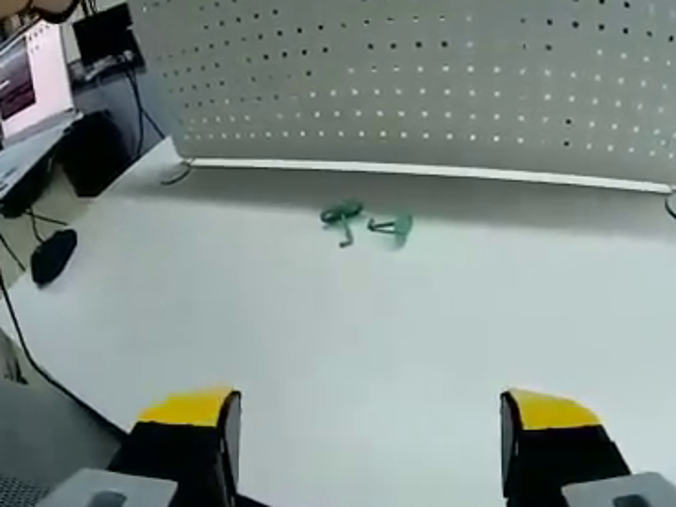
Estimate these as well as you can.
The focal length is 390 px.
Say the depth of point x=467, y=305. Round it. Say it as you would aloud.
=> Twenty-nine centimetres.
does the white round-edged bench @ x=489, y=368 sit closer to the lens than the white pegboard @ x=489, y=19 does
Yes or no?
=> Yes.
How far does the camera sit from point x=318, y=41? Round it. Say it as you would aloud.
=> Thirty-seven centimetres.
Which is closer to the camera if you compare point x=524, y=287 and point x=535, y=452?
=> Point x=535, y=452.
Depth to point x=270, y=157, please. Round it. Say it as you would aloud.
=> Fifty-one centimetres.
From the camera, how far is point x=313, y=379? Round it. Say it as you would aloud.
=> Twenty-seven centimetres.
Looking at this photo, what's the depth of point x=491, y=144? Round it. Say it as you would aloud.
=> Thirty-eight centimetres.
Any idea how far the white round-edged bench @ x=489, y=368 is from point x=270, y=157? Round it. Say it as you would aloud.
=> Thirty-nine centimetres.
